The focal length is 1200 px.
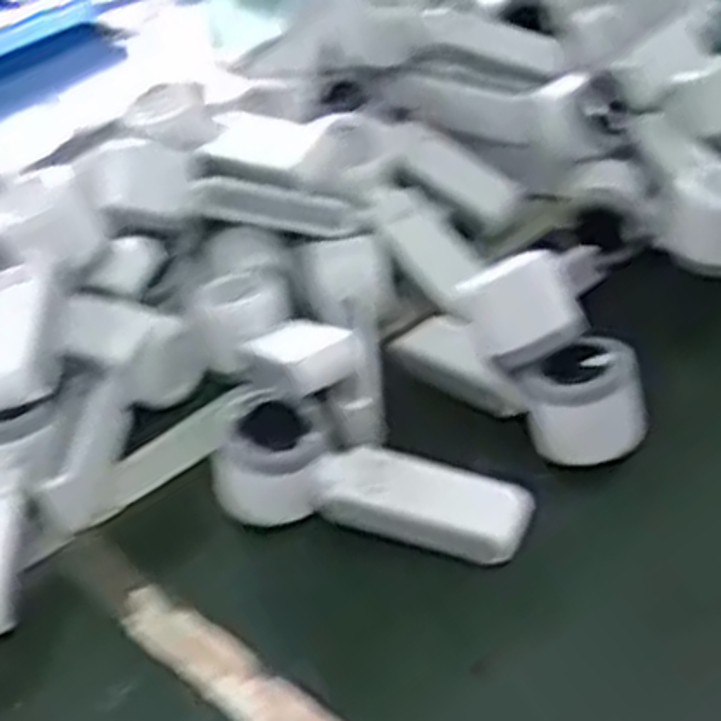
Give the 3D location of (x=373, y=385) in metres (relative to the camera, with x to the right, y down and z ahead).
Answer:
(0.008, 0.015, 0.710)

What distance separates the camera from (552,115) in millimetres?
842

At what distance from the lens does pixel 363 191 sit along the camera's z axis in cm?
81.8

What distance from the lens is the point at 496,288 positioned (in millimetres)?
694

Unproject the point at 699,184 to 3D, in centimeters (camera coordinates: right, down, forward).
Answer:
(22.0, -11.4, 77.5)

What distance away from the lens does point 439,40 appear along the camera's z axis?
88.5 centimetres

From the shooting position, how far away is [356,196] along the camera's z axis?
2.661ft

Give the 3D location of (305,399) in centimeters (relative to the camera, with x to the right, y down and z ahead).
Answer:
(-3.0, 2.2, 66.7)

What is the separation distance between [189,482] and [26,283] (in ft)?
0.484

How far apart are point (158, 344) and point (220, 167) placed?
5.54 inches

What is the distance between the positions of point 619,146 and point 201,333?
31.1 cm

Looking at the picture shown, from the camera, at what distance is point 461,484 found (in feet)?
2.084

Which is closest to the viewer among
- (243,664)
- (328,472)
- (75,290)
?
(243,664)

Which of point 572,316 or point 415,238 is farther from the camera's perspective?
point 415,238

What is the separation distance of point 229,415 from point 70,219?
191 mm

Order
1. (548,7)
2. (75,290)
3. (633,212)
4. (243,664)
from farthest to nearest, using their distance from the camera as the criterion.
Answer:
(548,7)
(633,212)
(75,290)
(243,664)

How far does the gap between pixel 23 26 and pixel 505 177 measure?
648mm

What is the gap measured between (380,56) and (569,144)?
0.513 ft

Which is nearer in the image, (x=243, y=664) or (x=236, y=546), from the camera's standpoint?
(x=243, y=664)

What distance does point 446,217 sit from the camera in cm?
82.4

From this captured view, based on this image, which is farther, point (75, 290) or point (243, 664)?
point (75, 290)

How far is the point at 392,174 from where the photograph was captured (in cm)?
84.4

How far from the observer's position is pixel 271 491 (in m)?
0.646
